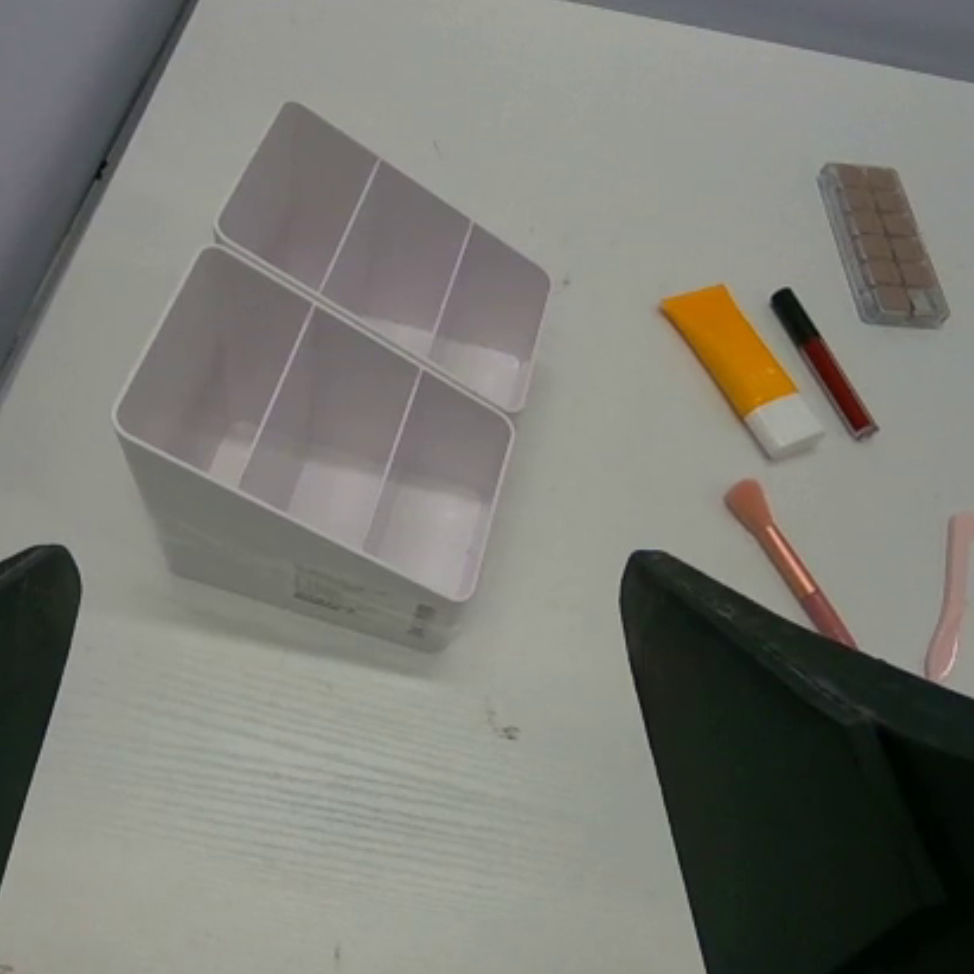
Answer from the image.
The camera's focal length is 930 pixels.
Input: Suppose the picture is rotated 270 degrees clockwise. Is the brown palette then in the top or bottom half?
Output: top
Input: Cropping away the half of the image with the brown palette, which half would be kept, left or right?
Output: left
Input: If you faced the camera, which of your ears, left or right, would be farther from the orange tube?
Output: right
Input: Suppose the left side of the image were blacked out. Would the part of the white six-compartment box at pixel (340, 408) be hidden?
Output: yes
